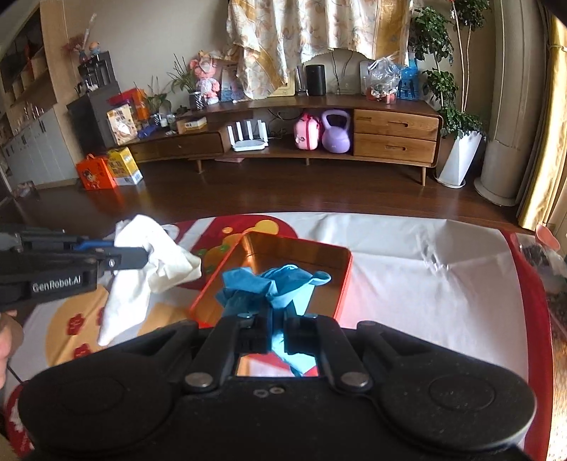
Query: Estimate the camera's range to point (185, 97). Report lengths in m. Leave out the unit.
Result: 1.75
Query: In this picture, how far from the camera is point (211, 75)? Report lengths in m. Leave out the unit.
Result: 1.57
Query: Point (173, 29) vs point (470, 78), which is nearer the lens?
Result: point (470, 78)
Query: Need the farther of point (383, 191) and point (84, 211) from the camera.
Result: point (84, 211)
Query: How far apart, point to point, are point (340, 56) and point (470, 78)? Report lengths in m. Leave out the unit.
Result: 0.84
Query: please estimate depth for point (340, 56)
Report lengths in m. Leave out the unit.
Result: 1.36
